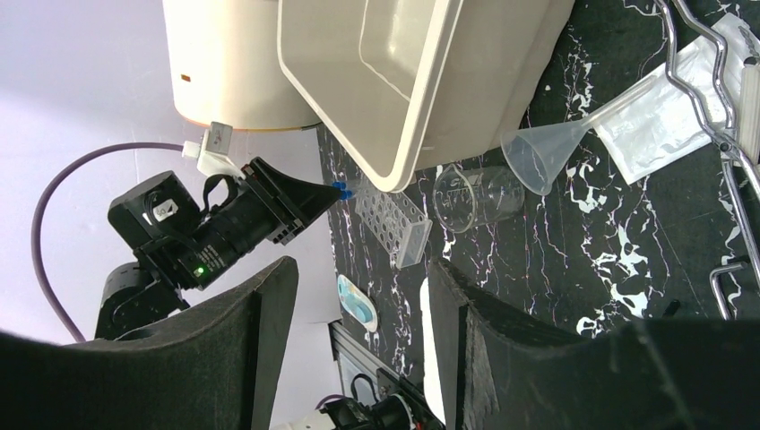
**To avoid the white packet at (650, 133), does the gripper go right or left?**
left

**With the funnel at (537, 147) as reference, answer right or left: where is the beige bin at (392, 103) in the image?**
left

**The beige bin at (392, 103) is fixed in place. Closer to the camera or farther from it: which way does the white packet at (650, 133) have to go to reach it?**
farther

